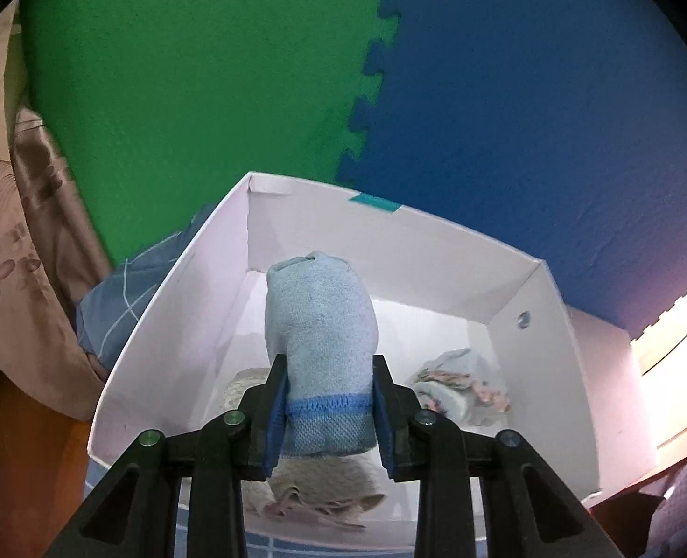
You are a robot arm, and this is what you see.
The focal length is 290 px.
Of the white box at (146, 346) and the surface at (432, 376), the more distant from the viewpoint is the surface at (432, 376).
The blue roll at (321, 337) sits eleven centimetres from the camera.
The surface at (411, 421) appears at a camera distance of eight centimetres.
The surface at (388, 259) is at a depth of twenty-seven centimetres.
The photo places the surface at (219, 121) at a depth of thirty-one centimetres.
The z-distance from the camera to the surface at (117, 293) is thirty-three centimetres.
